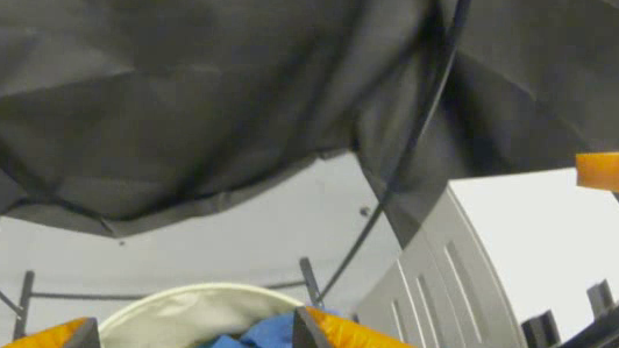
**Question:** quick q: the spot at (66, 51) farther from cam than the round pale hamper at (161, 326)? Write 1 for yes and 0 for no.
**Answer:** 1

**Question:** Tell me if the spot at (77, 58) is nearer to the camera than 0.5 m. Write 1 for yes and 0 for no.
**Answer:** 0

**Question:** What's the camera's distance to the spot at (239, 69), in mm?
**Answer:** 999

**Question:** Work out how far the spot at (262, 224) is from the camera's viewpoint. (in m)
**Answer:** 1.258

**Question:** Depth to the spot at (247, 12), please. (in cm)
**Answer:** 90.0

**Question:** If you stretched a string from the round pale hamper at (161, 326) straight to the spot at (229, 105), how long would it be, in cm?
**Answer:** 74.0

